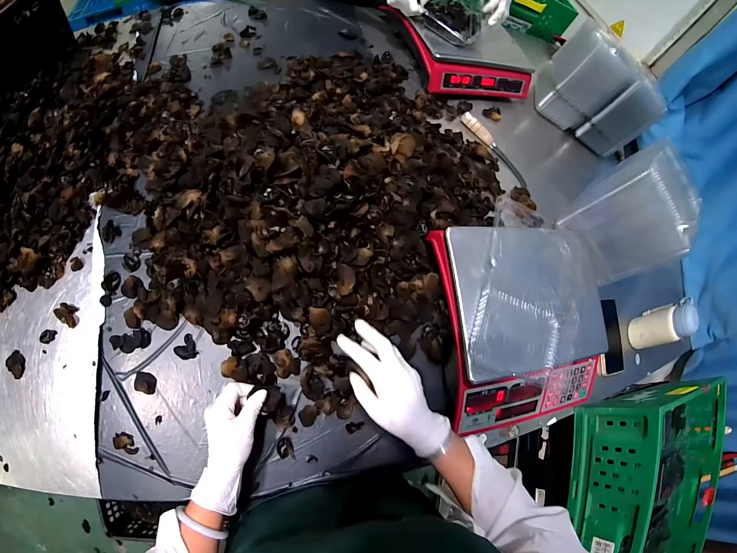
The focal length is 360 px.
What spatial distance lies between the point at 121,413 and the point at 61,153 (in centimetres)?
47.5

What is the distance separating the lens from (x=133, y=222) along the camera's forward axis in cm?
50.5

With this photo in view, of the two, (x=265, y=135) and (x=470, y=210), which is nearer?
(x=265, y=135)

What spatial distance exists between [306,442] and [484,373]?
10.51 inches

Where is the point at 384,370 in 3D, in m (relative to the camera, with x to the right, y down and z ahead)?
(0.020, 0.113, 0.426)

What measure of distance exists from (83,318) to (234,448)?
0.331m

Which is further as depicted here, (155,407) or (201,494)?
(155,407)

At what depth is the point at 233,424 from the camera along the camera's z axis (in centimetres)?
38.7

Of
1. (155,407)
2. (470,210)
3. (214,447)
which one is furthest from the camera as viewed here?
(470,210)

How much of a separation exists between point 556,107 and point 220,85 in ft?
2.649

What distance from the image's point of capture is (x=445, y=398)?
1.806ft

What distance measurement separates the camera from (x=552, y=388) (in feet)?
1.742

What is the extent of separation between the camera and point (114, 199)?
0.478 m

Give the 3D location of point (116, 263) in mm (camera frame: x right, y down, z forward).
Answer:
(-402, -26, 481)

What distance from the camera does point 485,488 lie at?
0.353 meters

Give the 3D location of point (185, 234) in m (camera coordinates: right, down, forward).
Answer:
(-0.266, -0.064, 0.482)

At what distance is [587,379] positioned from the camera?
55.6 cm

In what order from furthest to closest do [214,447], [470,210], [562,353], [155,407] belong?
1. [470,210]
2. [562,353]
3. [155,407]
4. [214,447]

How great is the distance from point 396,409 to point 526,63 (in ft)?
2.777

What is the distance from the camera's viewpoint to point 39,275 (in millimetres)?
419

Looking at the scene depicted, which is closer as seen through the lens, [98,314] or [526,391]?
[98,314]

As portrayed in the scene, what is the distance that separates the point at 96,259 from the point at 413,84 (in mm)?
729

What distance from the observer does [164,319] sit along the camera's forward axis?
1.546 feet
